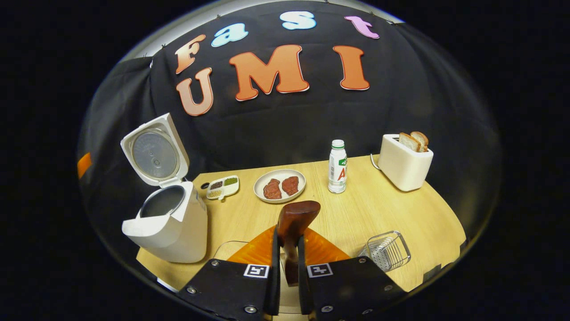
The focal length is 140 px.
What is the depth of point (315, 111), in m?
0.625
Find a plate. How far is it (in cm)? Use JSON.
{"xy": [279, 174], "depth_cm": 62.4}
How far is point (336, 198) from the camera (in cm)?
43.6
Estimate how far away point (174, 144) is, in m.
0.325
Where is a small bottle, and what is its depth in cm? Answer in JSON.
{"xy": [337, 159], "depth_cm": 40.1}
